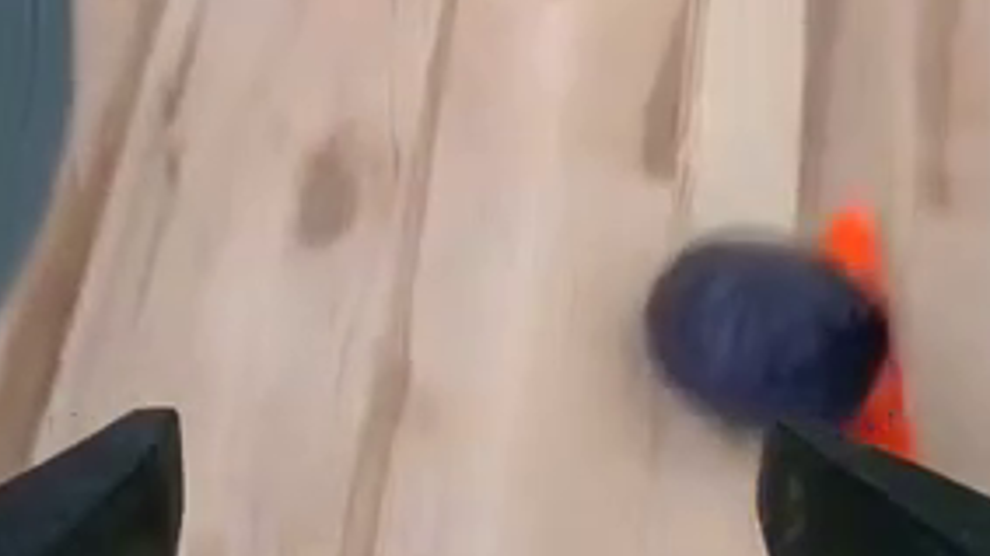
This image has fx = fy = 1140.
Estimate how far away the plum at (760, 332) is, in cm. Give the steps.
True size: about 6.4 cm
Opposite edges: (645, 332), (886, 332)
Apparent size = 886 - 645 = 241 px
Depth = focal length * true size / apparent size = 1140 * 6.4 / 241 = 30.3 cm
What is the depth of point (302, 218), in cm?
34.4
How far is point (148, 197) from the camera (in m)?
0.34
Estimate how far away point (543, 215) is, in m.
0.36
